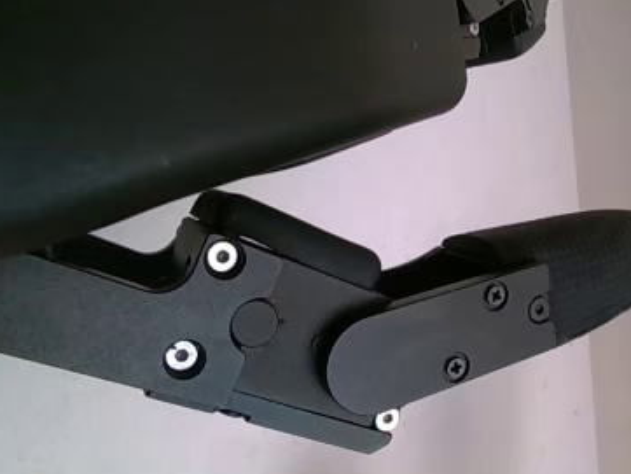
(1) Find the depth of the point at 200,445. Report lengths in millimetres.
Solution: approximately 180 mm
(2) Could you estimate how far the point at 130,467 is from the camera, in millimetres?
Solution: approximately 162 mm
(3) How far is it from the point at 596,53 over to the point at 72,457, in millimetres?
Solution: approximately 448 mm
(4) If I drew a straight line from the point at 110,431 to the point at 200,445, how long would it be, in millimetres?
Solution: approximately 29 mm
